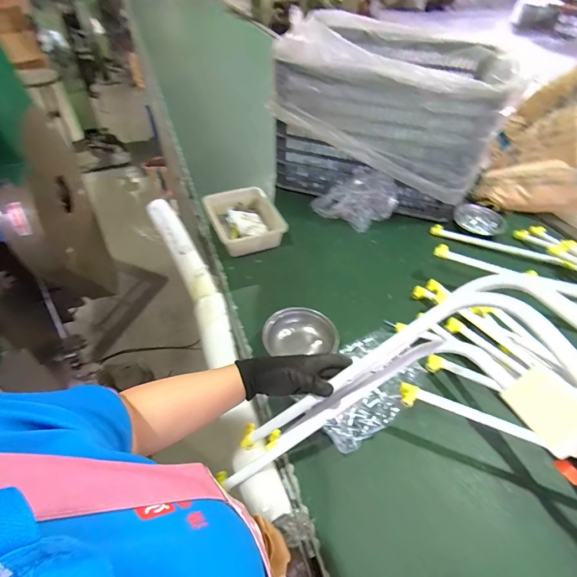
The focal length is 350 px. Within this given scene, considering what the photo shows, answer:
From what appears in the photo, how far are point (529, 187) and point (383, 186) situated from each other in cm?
47.7

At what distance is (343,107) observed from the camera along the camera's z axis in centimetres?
92.3

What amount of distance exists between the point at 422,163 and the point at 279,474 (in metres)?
0.849

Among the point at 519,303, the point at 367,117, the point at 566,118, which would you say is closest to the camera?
the point at 519,303

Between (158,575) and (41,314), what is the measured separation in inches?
41.46

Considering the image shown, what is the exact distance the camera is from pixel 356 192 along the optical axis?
1.005 meters

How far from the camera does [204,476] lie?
0.892 feet

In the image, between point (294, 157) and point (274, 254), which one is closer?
point (274, 254)

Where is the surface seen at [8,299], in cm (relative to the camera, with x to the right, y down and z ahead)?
(-74.3, 3.0, 92.4)

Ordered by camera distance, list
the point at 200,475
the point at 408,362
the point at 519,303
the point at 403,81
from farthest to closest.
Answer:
the point at 403,81
the point at 408,362
the point at 519,303
the point at 200,475

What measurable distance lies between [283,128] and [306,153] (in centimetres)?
10.1

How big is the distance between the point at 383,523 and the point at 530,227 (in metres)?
0.939

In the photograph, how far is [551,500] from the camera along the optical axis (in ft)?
1.840

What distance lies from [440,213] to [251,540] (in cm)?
105.1

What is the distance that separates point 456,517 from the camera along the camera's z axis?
540 millimetres

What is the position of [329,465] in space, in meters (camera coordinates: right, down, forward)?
(0.070, 0.302, 0.595)

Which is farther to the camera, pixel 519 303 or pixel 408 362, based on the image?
pixel 408 362

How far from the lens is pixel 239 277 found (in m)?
0.900

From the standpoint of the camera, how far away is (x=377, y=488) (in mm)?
572

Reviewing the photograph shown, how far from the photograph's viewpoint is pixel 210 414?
18.38 inches

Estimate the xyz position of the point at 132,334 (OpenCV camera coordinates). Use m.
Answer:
(-0.797, 0.236, 1.781)

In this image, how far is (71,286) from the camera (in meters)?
1.077

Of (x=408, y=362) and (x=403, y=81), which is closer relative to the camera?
(x=408, y=362)
